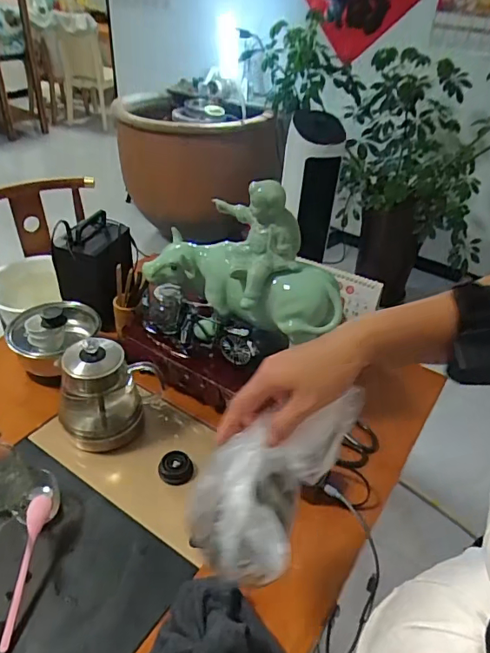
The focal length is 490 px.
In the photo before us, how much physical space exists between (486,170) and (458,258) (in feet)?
1.329

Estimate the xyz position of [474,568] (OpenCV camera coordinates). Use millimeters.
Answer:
(170, 179, 360)

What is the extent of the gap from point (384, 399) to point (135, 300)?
542 millimetres

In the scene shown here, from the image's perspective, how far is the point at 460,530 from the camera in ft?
4.969

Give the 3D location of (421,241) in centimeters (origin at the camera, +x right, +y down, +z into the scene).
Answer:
(89.1, -42.7, 245.3)

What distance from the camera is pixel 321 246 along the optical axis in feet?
7.323

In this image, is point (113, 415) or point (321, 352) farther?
point (113, 415)

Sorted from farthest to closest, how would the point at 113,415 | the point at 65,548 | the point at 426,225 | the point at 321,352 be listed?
the point at 426,225, the point at 113,415, the point at 65,548, the point at 321,352

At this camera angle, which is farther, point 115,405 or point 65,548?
point 115,405

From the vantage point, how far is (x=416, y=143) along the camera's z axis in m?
2.604

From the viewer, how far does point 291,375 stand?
42.7 cm

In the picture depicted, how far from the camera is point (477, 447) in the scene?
1.707 meters

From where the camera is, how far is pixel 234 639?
52.8 centimetres

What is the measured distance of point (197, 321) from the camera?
86.4 cm

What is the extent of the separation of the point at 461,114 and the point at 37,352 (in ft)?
7.642

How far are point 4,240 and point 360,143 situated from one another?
6.353 feet

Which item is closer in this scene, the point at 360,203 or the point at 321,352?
the point at 321,352

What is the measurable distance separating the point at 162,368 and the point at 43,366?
21.2 centimetres

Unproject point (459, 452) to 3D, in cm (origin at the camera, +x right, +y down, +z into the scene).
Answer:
(74.5, 44.0, 169.4)

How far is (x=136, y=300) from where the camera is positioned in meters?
1.030

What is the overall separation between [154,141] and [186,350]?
2.179 metres

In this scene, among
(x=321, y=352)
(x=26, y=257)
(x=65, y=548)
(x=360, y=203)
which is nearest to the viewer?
(x=321, y=352)

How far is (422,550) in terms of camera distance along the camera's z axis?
147.6 centimetres
